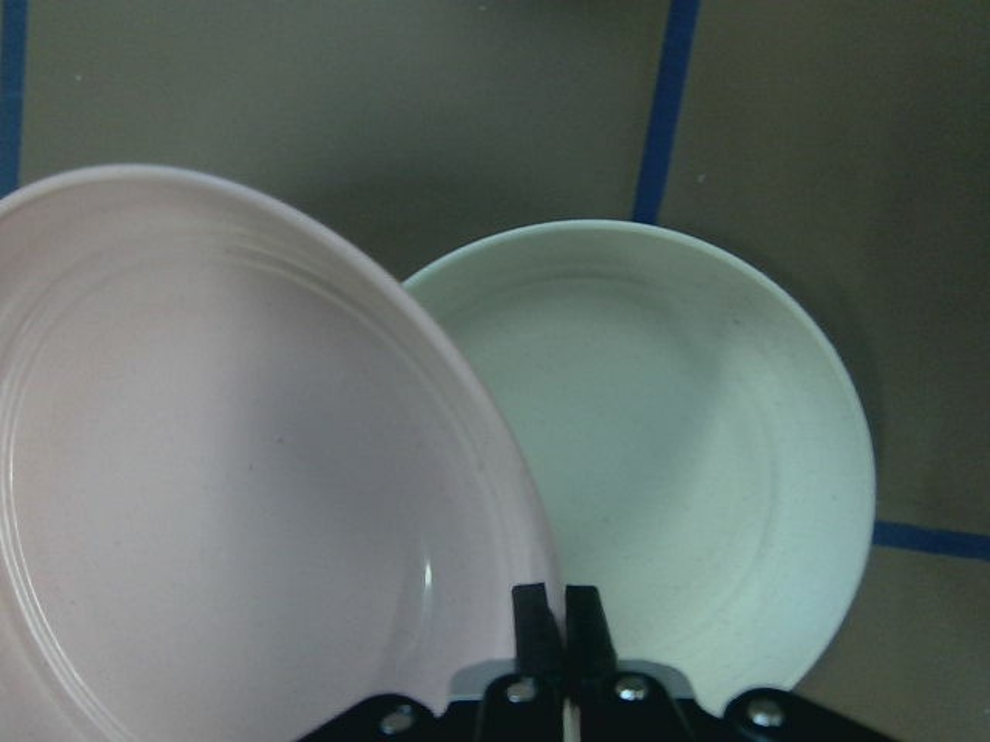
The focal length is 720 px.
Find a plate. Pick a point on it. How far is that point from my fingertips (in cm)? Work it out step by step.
Where the fingertips would meet: at (554, 631), depth ≈ 16.0 cm
Plate: at (682, 408), depth ≈ 26.2 cm
Forward = object depth − fingertip depth = 26.2 − 16.0 = 10.2 cm
Right of the fingertips ≈ 5.5 cm
Down from the fingertips ≈ -4.5 cm
Distance = √(forward² + right² + down²) = √(10.2² + 5.5² + (-4.5)²) = 12.4 cm
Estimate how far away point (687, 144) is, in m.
0.256
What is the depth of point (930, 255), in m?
0.255
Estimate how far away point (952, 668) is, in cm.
27.6
